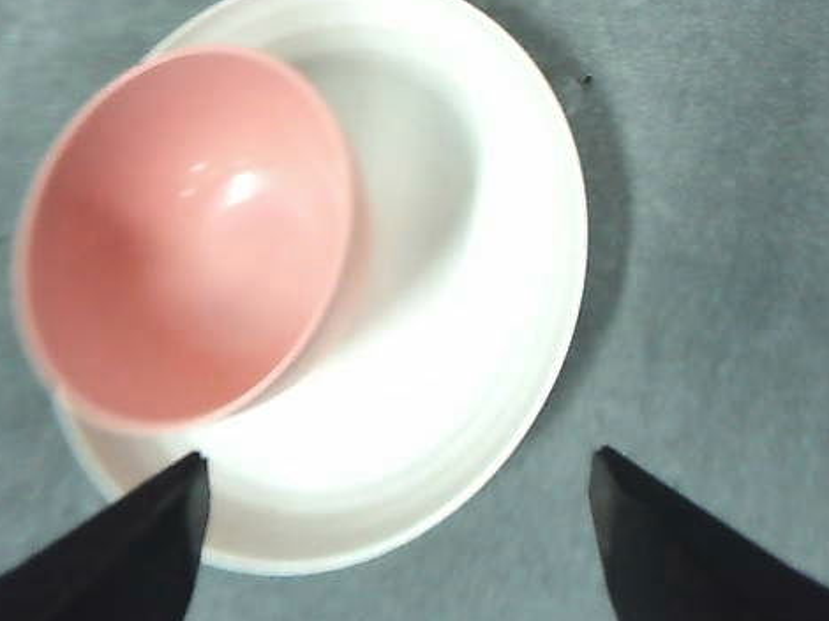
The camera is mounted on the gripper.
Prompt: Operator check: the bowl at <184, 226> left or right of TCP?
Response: left

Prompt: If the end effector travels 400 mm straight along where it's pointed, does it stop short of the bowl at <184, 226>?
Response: Nope

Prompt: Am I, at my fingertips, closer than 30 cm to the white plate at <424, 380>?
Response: Yep

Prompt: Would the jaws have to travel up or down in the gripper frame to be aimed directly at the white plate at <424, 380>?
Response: Down

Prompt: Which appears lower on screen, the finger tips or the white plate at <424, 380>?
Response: The finger tips

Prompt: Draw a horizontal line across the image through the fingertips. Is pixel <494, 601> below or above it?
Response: Below

